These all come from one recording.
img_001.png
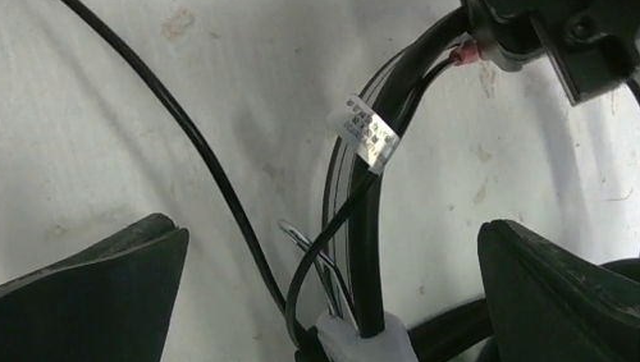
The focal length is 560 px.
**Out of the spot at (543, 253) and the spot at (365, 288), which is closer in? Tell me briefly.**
The spot at (543, 253) is closest.

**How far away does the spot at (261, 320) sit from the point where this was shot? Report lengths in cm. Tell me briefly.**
Somewhere near 19.1cm.

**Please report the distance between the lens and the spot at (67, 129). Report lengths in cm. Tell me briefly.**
I'd estimate 16.4cm.

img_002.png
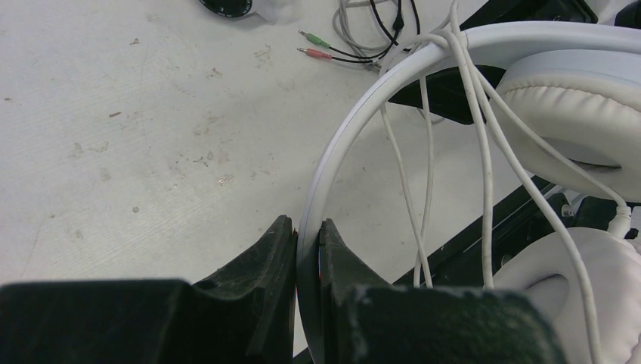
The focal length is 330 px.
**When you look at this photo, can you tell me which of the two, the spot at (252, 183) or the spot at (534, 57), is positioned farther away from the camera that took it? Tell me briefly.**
The farther one is the spot at (252, 183).

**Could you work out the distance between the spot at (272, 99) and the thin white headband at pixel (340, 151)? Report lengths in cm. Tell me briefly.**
They're about 32.9cm apart.

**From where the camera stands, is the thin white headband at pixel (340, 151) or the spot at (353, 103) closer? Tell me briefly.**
Should be the thin white headband at pixel (340, 151).

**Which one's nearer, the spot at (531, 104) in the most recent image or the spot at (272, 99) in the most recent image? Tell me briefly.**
Going with the spot at (531, 104) in the most recent image.

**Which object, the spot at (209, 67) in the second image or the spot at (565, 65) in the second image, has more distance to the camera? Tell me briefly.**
the spot at (209, 67) in the second image

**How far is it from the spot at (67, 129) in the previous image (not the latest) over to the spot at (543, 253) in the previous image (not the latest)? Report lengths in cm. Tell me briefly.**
Estimated: 13.4cm.

